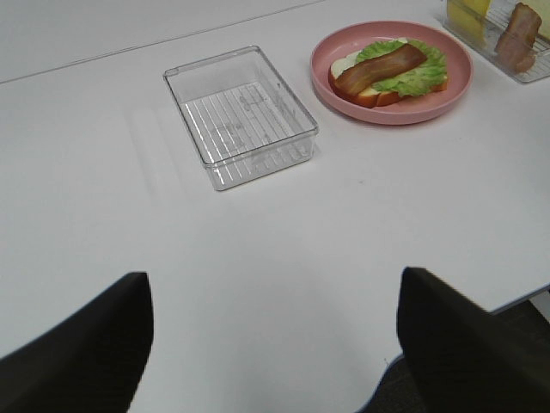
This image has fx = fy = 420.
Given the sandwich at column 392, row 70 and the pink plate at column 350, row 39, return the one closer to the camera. The sandwich.
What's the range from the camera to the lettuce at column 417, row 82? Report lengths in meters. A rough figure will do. About 0.54 meters.
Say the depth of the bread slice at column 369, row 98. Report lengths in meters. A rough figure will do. About 0.53 meters.
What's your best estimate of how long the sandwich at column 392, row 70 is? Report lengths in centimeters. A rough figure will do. About 15 centimeters.
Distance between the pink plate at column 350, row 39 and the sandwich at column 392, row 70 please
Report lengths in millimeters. About 115 millimeters.
